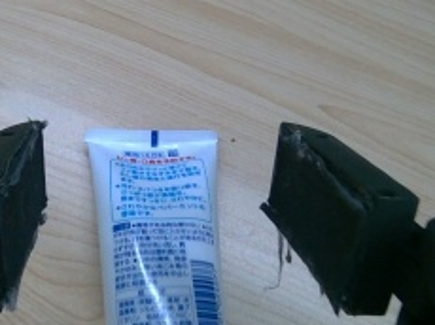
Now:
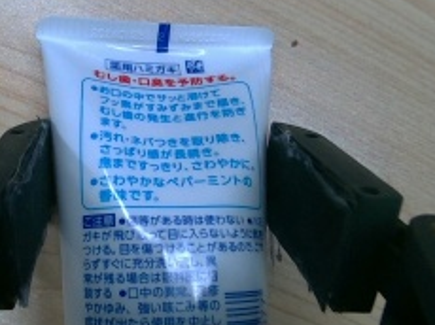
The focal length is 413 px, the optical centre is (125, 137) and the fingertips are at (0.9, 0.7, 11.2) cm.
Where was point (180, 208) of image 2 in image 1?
[164, 219]
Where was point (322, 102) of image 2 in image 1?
[252, 172]
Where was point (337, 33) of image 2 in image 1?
[258, 133]
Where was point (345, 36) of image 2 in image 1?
[263, 135]
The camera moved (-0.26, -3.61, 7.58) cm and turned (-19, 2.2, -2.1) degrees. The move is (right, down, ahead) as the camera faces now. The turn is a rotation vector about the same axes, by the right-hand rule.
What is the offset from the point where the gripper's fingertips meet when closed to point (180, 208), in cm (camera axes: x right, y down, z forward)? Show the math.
Match in image 1: (164, 219)
Lens distortion: small
Without the rotation = (164, 219) rotated by (19, -2.2, 2.1) degrees = (147, 82)
Parallax in y = 82 - 208 = -126 px
Pixels from centre = 82 - 137 = -55 px
Depth = (focal length × move down - pixels from centre × move ahead) / parallax = (413 × (-3.61) - (-55) × 7.58) / (-126) = (-1490.93 - (-416.9)) / (-126) = -1074.03 / (-126) = 8.5 cm
Right of the camera = (x - centre x) × depth / focal length = (180 - 125) × 8.5 / 413 = 1.1 cm
Down from the camera = (y - centre y) × depth / focal length = (208 - 137) × 8.5 / 413 = 1.5 cm
From the fingertips = (right, down, depth) - fingertips = (1.1, 1.5, 8.5) - (0.9, 0.7, 11.2) = (0.2, 0.8, -2.7) cm
Between the fingers? maybe
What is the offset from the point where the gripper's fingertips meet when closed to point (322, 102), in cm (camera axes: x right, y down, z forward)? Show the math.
Match in image 1: (252, 172)
Lens distortion: small
Without the rotation = (252, 172) rotated by (19, -2.2, 2.1) degrees = (239, 38)
Parallax in x = 239 - 322 = -83 px
Pixels from centre = 239 - 125 = 114 px
Depth = (focal length × move right - pixels from centre × move ahead) / parallax = (413 × (-0.26) - 114 × 7.58) / (-83) = (-107.38 - 864.12) / (-83) = -971.5 / (-83) = 11.7 cm
Right of the camera = (x - centre x) × depth / focal length = (322 - 125) × 11.7 / 413 = 5.6 cm
Down from the camera = (y - centre y) × depth / focal length = (102 - 137) × 11.7 / 413 = -1.0 cm
From the fingertips = (right, down, depth) - fingertips = (5.6, -1.0, 11.7) - (0.9, 0.7, 11.2) = (4.7, -1.7, 0.5) cm
Between the fingers? maybe
